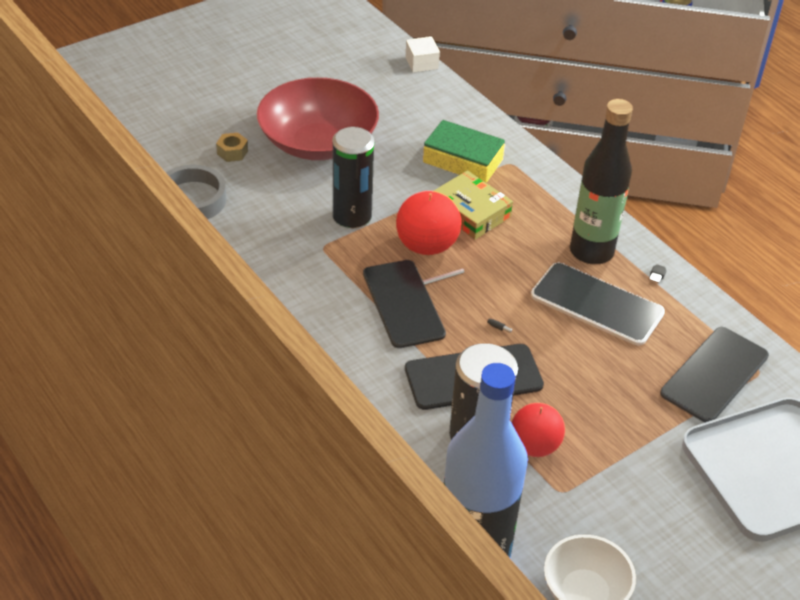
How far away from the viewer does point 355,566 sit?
0.955 meters

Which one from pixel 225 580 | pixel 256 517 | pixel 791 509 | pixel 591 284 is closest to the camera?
pixel 256 517

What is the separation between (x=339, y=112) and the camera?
186.6cm

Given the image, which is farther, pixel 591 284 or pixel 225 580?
pixel 591 284

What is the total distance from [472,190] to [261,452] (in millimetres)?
771

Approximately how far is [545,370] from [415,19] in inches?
45.99

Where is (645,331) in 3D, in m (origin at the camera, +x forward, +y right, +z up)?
(1.581, 0.302, -0.039)

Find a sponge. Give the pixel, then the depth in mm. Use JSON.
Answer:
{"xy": [463, 150], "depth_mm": 1776}

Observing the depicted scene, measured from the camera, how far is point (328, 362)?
2.899 feet

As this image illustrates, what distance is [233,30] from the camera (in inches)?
79.87

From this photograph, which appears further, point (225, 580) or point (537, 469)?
point (537, 469)

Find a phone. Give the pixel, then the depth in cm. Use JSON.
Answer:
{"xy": [598, 303], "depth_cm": 161.3}

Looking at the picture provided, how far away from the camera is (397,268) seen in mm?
1644

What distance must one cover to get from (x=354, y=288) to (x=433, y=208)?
0.467ft

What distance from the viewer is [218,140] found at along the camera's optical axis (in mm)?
1797

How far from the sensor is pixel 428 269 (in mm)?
1657

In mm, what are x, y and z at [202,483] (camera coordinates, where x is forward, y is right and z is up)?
(1226, -188, -175)

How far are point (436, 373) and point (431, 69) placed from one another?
631 millimetres

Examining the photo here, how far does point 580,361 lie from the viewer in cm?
155.2
